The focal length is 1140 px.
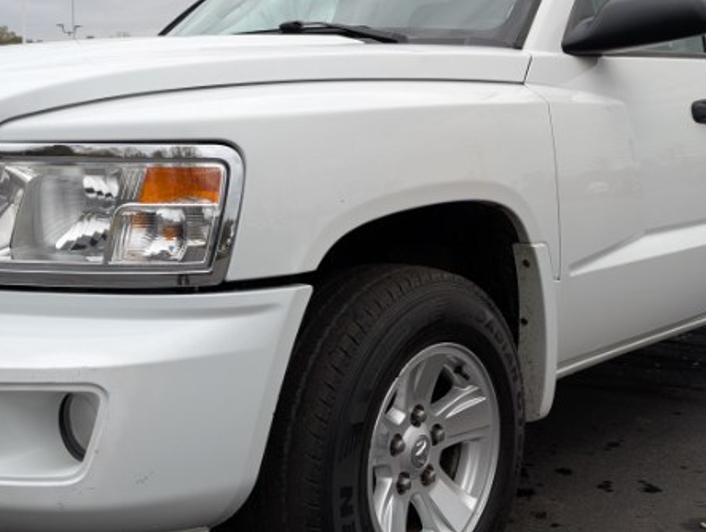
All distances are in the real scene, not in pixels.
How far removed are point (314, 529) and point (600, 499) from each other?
148cm

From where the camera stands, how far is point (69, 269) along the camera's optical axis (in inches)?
81.1

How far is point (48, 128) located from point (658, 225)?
1947 mm

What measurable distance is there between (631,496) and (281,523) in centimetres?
159

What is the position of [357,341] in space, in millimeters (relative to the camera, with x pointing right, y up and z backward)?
(8, -152, -2305)

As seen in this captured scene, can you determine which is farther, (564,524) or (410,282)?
(564,524)

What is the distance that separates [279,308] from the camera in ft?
7.05

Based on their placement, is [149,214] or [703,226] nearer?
[149,214]

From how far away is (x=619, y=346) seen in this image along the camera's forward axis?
3.41 metres

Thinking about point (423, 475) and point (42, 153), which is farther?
point (423, 475)

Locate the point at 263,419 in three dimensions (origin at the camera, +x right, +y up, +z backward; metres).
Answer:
(-0.17, -0.29, -2.13)

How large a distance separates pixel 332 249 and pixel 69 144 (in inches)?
27.1

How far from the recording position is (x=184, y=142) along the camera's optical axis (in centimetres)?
209

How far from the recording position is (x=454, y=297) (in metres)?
2.54

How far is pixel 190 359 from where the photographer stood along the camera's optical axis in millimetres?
2010

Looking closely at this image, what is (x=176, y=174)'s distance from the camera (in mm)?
2082

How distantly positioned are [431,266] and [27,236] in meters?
1.09

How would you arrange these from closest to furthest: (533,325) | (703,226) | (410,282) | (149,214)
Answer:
(149,214), (410,282), (533,325), (703,226)

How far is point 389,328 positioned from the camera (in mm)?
2359

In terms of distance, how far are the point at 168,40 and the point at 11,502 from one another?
4.20ft

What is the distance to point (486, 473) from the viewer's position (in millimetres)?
2741

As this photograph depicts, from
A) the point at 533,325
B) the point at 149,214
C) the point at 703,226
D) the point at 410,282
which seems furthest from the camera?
the point at 703,226

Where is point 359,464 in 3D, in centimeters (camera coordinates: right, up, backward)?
(1, -40, -232)
